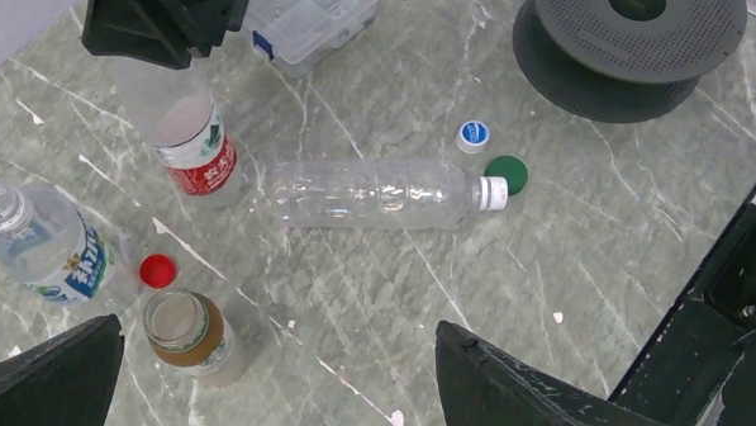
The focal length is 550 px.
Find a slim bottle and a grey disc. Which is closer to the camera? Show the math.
Slim bottle: at (171, 110), depth ≈ 40.4 cm
Grey disc: at (645, 17), depth ≈ 53.7 cm
Compare the depths: 40.4 < 53.7
Closer to the camera: slim bottle
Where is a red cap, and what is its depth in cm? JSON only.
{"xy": [156, 269], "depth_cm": 52.3}
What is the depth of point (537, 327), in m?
0.496
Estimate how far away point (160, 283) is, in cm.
52.0
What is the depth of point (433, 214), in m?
0.521
